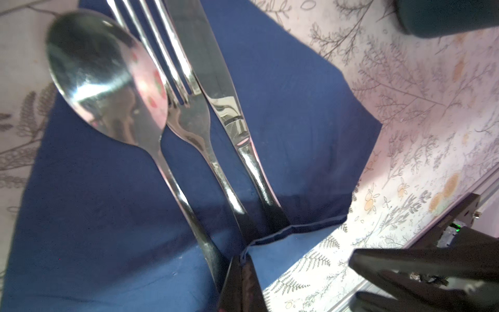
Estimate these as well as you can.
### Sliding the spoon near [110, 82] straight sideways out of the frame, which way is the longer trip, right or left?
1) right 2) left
1) right

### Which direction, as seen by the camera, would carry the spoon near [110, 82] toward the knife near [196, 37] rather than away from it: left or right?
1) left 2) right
2) right

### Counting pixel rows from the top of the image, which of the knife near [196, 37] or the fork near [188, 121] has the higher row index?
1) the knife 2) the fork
2) the fork

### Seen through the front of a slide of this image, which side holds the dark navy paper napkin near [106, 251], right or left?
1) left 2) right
1) left

